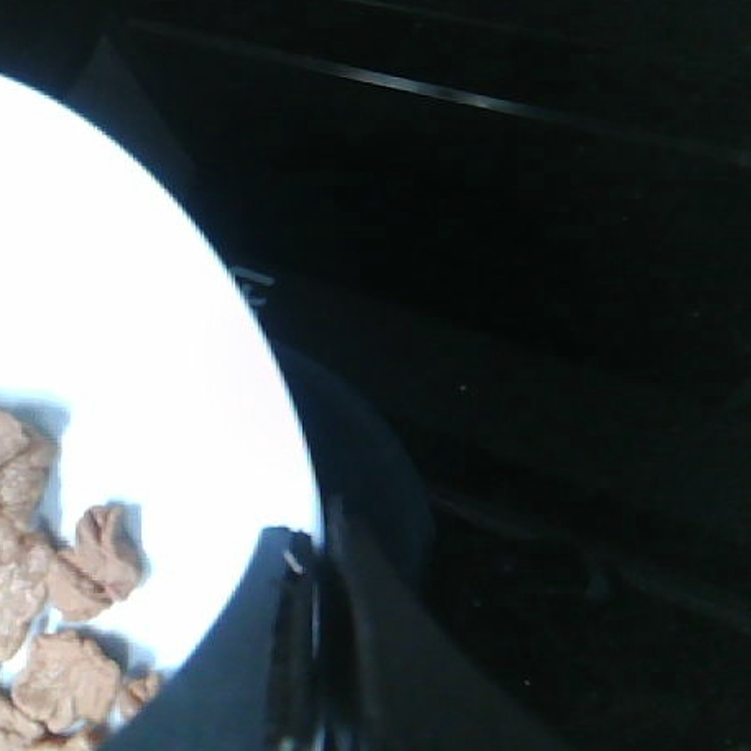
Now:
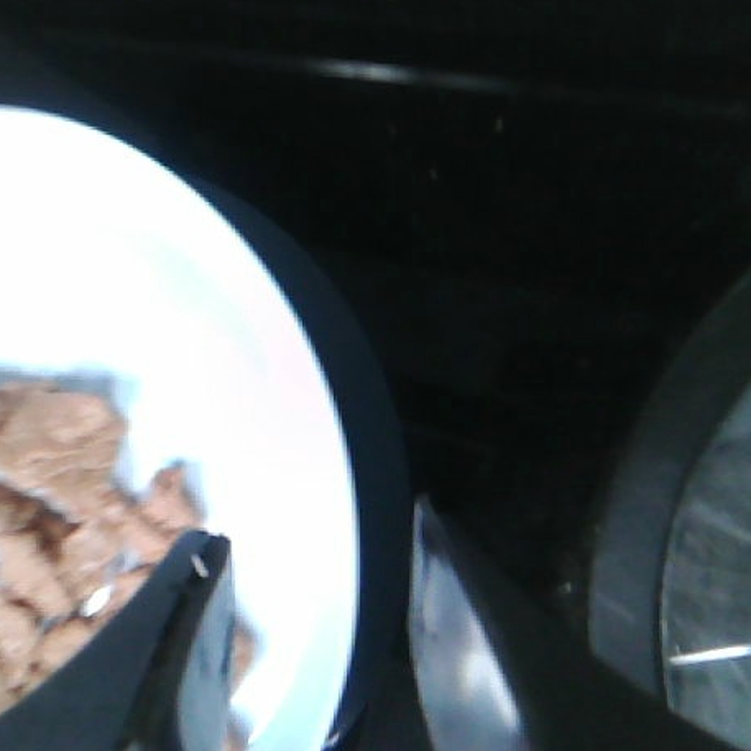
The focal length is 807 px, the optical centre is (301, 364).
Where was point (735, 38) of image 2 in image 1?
out of view
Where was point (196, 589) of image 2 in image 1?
on the gripper
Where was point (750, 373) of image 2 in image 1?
out of view
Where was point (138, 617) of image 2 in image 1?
on the gripper
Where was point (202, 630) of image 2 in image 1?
on the gripper
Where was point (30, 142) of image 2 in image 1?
out of view
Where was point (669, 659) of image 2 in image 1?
out of view
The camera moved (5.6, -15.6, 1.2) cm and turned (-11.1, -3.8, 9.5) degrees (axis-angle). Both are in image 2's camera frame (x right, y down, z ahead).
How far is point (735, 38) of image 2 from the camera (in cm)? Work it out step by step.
Match in image 1: out of view, so can't triangulate
Estimated depth: about 15.3 cm
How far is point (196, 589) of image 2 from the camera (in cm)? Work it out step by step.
Match in image 1: it moves with the camera, so can't triangulate
Estimated depth: about 9.4 cm
